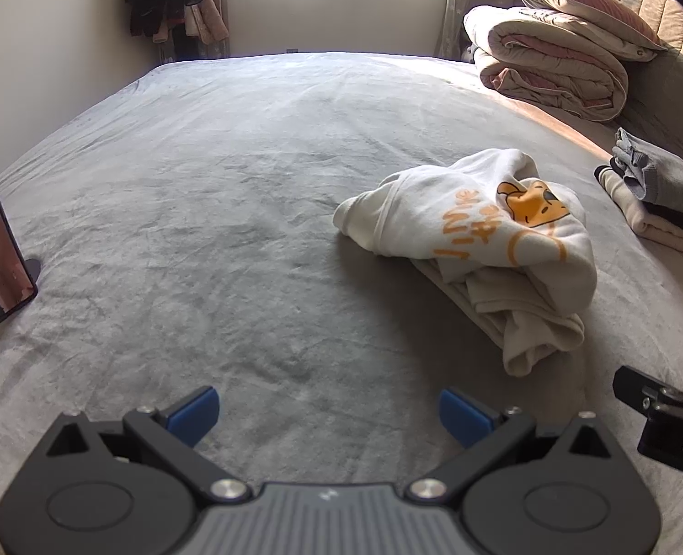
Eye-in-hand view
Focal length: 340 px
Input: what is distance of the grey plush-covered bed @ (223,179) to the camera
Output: 40.9 centimetres or so.
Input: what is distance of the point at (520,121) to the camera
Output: 63.2 centimetres or so.
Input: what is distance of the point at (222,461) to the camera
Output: 17.3 centimetres or so.
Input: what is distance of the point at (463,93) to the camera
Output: 76.3 centimetres or so.
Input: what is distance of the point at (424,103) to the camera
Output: 65.9 centimetres or so.
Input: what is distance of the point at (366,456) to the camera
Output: 17.9 centimetres or so.
